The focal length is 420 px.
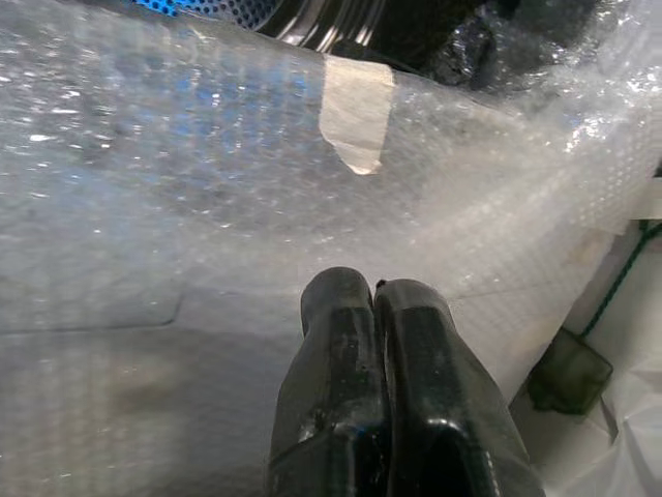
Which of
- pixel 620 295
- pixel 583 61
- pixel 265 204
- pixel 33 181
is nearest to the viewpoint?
pixel 33 181

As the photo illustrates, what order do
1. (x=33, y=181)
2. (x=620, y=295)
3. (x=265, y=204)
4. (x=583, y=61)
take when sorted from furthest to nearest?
(x=620, y=295), (x=583, y=61), (x=265, y=204), (x=33, y=181)

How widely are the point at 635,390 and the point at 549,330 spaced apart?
166mm

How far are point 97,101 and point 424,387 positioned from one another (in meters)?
0.129

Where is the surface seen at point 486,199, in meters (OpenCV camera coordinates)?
(0.077, -0.025, 0.215)

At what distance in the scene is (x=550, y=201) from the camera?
0.239 metres

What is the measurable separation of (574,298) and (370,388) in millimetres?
294

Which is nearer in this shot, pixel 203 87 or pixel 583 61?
pixel 203 87

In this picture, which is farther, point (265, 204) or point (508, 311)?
point (508, 311)

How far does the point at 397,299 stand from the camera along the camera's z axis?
0.264 ft

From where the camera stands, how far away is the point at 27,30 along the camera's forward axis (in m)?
0.118

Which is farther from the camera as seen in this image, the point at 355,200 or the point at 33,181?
the point at 355,200

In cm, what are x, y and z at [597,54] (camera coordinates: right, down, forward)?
(14.4, -10.7, 23.1)

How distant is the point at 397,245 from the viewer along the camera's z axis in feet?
0.638

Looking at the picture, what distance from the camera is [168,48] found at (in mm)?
133

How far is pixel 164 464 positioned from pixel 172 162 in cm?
13.6

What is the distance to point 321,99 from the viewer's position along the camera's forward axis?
0.524 ft

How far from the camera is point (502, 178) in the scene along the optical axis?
21.4 centimetres

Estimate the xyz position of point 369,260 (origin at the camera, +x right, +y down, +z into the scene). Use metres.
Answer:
(0.015, 0.006, 0.190)

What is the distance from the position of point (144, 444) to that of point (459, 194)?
182mm

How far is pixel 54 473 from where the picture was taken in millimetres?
168

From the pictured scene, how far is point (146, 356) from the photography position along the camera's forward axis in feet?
0.531

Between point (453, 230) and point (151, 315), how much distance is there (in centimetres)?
14.3
